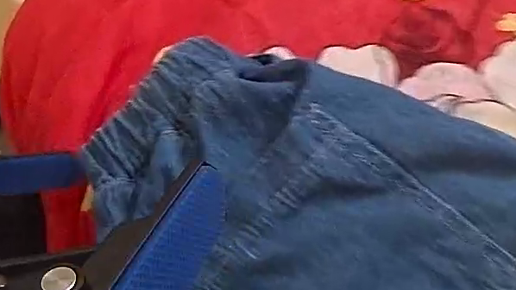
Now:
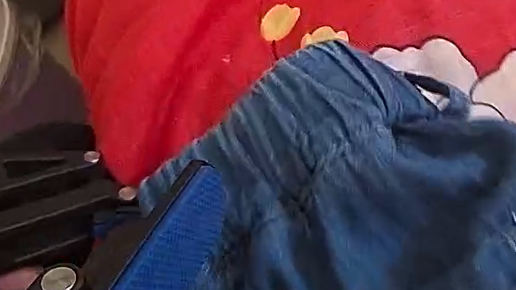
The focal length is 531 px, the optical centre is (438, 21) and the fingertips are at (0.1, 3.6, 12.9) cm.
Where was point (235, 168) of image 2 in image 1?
[142, 114]
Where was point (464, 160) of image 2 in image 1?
[283, 83]
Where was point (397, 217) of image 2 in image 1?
[242, 120]
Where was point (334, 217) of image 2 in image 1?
[206, 124]
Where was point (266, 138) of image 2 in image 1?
[160, 89]
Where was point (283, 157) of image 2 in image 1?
[172, 98]
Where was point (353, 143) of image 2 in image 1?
[215, 78]
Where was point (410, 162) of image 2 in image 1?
[250, 84]
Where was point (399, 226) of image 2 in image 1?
[244, 126]
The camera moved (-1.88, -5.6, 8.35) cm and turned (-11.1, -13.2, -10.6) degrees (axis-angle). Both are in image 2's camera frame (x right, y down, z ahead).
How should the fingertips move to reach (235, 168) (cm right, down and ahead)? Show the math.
Same point in image 1: (142, 114)
Lens distortion: significant, but it mostly cancels in the depth
Corrected for the turn = (142, 114) rotated by (11.1, 13.2, 10.6) degrees = (286, -33)
Disparity in y = -33 - 168 = -201 px
Pixels from centre = -33 - 21 = -54 px
Depth = (focal length × move down - pixels from centre × move ahead) / disparity = (531 × (-5.6) - (-54) × 8.35) / (-201) = (-2973.6 - (-450.9)) / (-201) = -2522.7 / (-201) = 12.6 cm
Right of the camera ≈ -5.2 cm
Down from the camera ≈ 3.8 cm
Offset = (right, down, depth) - fingertips = (-5.2, 3.8, 12.6) - (0.1, 3.6, 12.9) = (-5.3, 0.2, -0.3) cm
Is that point where the fingertips would close? no
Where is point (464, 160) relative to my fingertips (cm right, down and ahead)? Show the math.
Same point in image 1: (283, 83)
Lens distortion: small
Corrected for the turn = (283, 83) rotated by (11.1, 13.2, 10.6) degrees = (410, -38)
Disparity in y = -38 - 160 = -198 px
Pixels from centre = -38 - 21 = -59 px
Depth = (focal length × move down - pixels from centre × move ahead) / disparity = (531 × (-5.6) - (-59) × 8.35) / (-198) = (-2973.6 - (-492.65)) / (-198) = -2480.95 / (-198) = 12.5 cm
Right of the camera = (x - centre x) × depth / focal length = (464 - 438) × 12.5 / 531 = 0.6 cm
Down from the camera = (y - centre y) × depth / focal length = (160 - 21) × 12.5 / 531 = 3.3 cm
Offset = (right, down, depth) - fingertips = (0.6, 3.3, 12.5) - (0.1, 3.6, 12.9) = (0.5, -0.3, -0.4) cm
Is that point where the fingertips would close? yes
